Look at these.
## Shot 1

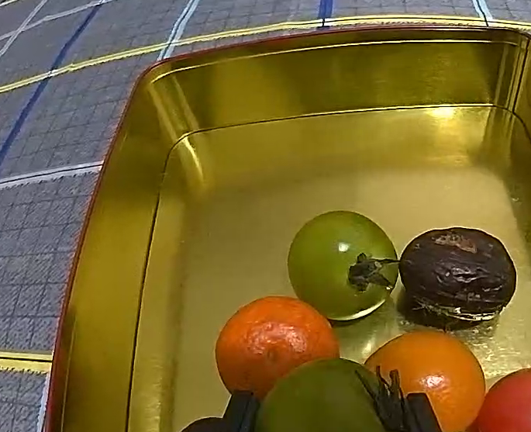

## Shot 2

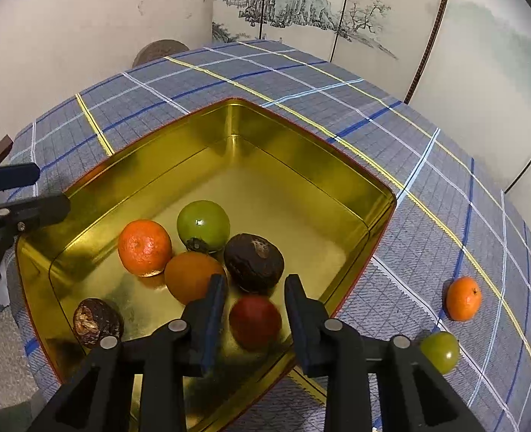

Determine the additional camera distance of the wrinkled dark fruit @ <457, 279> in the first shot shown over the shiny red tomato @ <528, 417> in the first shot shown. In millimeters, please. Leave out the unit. 24
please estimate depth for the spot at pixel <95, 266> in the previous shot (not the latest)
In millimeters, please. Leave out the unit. 155
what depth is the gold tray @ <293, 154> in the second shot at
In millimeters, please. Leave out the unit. 203
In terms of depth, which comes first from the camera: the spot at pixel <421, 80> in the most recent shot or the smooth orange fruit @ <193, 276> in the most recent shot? smooth orange fruit @ <193, 276> in the most recent shot
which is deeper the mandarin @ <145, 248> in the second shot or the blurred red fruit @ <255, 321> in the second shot mandarin
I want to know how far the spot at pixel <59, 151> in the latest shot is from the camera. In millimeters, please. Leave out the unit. 209
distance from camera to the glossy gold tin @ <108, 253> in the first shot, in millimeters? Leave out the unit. 166
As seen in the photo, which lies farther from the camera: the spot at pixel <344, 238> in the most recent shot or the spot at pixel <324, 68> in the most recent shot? spot at pixel <324, 68> in the most recent shot
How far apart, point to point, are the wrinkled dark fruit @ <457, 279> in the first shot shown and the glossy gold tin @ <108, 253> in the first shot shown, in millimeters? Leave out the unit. 119
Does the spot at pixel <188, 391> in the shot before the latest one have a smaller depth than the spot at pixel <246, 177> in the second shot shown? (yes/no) Yes.
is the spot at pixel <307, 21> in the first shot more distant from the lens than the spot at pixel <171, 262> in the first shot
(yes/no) Yes.
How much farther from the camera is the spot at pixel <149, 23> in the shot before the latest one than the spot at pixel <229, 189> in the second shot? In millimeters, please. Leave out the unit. 140
